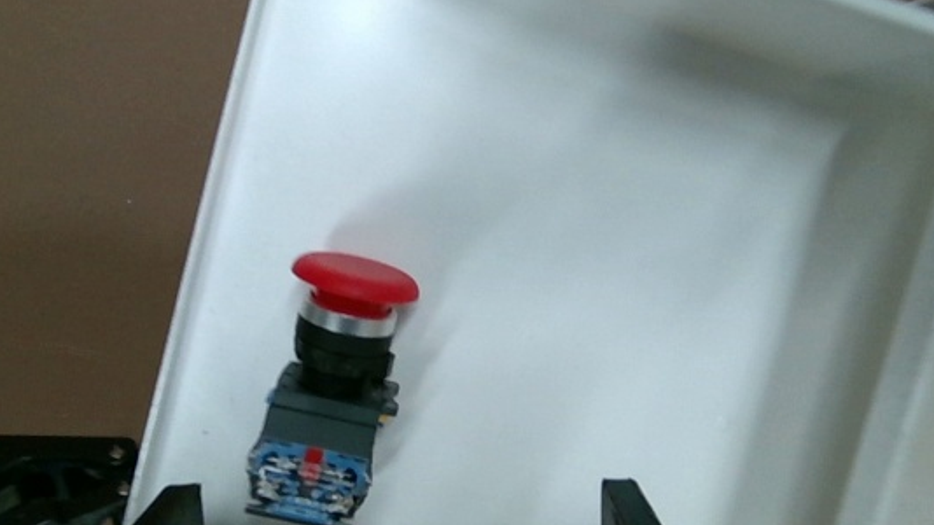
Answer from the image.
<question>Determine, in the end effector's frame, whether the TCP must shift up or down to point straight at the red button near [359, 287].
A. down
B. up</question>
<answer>B.</answer>
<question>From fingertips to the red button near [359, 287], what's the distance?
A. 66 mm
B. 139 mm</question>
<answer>A.</answer>
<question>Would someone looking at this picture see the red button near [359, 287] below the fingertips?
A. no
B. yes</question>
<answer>A.</answer>
